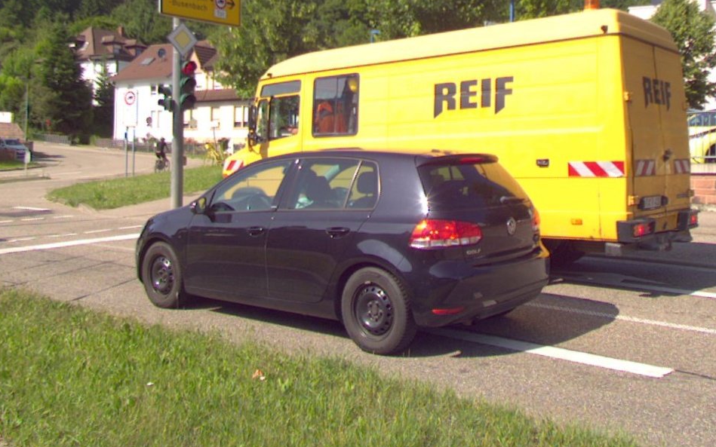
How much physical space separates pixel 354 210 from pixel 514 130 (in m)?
2.80

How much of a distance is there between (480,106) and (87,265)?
558 centimetres

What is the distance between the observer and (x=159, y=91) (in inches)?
2767

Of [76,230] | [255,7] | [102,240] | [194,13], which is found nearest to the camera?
[102,240]

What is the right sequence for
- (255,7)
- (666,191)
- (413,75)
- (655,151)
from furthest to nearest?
(255,7)
(413,75)
(666,191)
(655,151)

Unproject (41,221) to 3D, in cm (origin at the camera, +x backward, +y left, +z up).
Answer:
(-1717, 708, 9)

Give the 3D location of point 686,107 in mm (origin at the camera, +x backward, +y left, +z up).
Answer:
(-8192, -3673, 1258)

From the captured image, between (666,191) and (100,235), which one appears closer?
(666,191)

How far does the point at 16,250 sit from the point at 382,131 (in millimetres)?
6309

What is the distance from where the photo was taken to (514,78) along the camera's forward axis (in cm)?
760

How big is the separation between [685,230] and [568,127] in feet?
6.35

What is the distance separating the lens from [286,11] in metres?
29.2

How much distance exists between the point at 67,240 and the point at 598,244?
9.01 meters

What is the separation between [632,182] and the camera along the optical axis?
6948mm

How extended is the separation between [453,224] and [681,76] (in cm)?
466

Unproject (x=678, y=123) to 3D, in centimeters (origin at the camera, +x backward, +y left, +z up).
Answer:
(-796, -346, 104)

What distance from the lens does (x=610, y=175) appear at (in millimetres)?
7030

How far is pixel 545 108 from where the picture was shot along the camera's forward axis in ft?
24.3

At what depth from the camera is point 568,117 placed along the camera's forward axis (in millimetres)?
7256

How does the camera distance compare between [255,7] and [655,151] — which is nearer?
[655,151]

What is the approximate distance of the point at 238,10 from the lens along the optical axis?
1838cm

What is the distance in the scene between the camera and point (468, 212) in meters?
5.10

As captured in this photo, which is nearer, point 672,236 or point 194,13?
point 672,236
